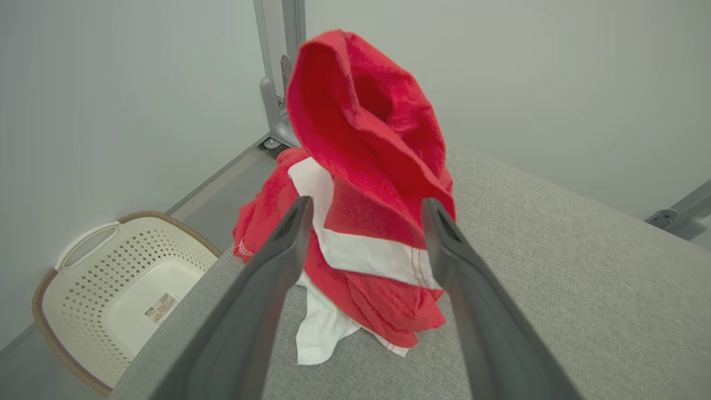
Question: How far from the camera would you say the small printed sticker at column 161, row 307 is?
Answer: 555 mm

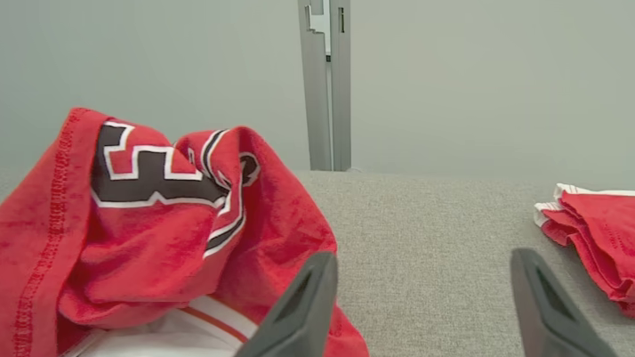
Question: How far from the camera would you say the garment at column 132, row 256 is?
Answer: 224 mm

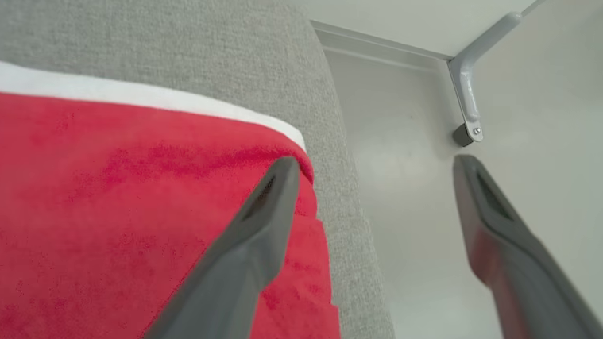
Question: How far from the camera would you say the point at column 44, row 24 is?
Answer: 191 mm

